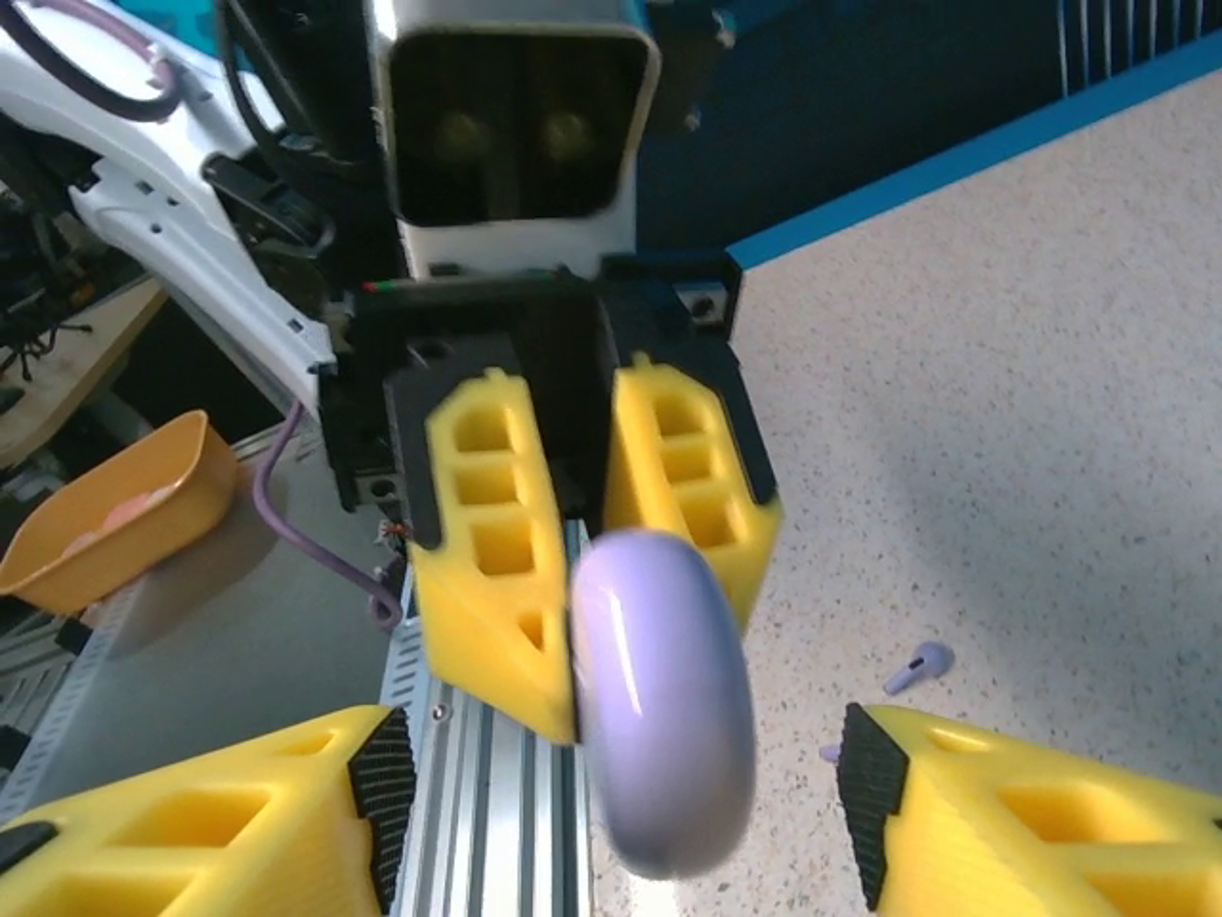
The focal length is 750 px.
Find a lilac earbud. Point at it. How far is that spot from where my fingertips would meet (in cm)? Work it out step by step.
Where the fingertips would meet: pixel (625, 744), depth ≈ 9.3 cm
Lilac earbud: pixel (936, 658), depth ≈ 35.3 cm
Ahead = object depth - fingertip depth = 35.3 - 9.3 = 26.0 cm
Right of the fingertips ≈ 15.2 cm
Down from the fingertips ≈ 5.6 cm
Distance = √(ahead² + right² + down²) = √(26.0² + 15.2² + 5.6²) = 30.6 cm
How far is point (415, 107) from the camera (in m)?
0.11
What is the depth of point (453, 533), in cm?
12.4
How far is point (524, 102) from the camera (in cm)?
11.7
